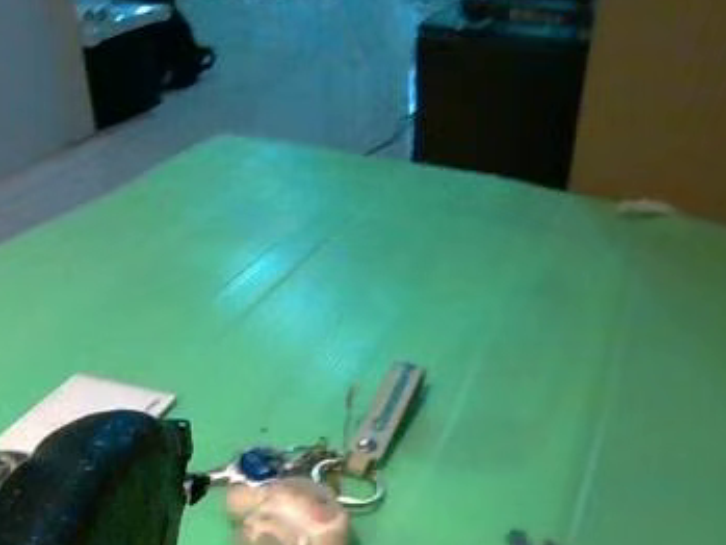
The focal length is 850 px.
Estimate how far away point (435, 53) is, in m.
0.968
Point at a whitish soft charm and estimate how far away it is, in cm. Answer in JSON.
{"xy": [292, 521], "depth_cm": 28.5}
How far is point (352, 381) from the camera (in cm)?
39.1
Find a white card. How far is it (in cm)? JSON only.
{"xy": [84, 396], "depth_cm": 36.6}
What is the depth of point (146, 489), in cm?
8.6
